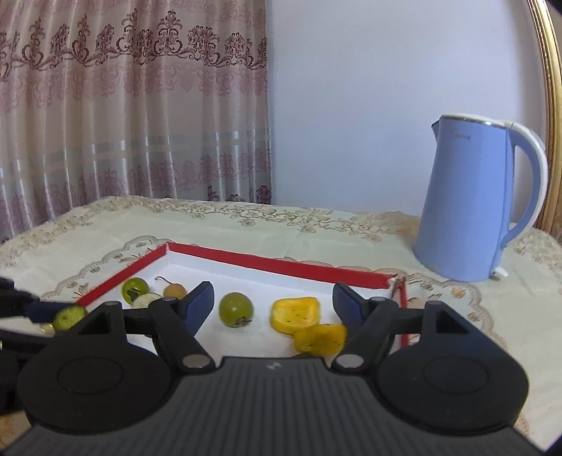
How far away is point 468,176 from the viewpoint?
0.27m

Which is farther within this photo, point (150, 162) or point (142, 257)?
point (150, 162)

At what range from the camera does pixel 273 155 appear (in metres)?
1.34

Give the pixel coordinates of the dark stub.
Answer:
(136, 294)

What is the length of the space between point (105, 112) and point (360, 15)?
1.11 m

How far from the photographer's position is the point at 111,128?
2.634 feet

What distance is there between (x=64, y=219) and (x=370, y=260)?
2.461 feet

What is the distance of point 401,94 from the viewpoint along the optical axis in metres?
0.85

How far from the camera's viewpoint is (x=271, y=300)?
285 mm

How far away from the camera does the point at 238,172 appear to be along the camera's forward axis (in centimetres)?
128.7

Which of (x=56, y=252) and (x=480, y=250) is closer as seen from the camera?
(x=480, y=250)

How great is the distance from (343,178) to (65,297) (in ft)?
3.60

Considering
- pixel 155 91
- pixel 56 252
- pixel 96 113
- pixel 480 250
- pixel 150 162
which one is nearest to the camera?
pixel 480 250

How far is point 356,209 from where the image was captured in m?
1.14

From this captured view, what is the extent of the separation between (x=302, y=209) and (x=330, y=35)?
89.4cm

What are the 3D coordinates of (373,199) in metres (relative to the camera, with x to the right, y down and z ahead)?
(0.435, -0.098, 1.079)

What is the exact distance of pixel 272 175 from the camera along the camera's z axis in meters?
1.39

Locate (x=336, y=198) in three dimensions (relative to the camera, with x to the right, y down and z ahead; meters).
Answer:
(0.293, -0.112, 1.181)
